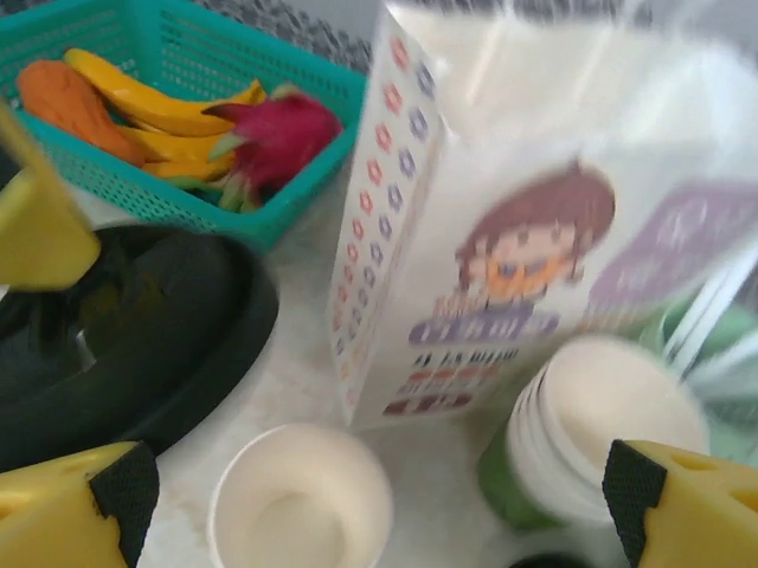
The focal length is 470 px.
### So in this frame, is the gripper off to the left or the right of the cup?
Right.

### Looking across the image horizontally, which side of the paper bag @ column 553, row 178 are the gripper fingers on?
Left.

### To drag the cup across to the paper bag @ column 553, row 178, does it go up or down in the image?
Up.

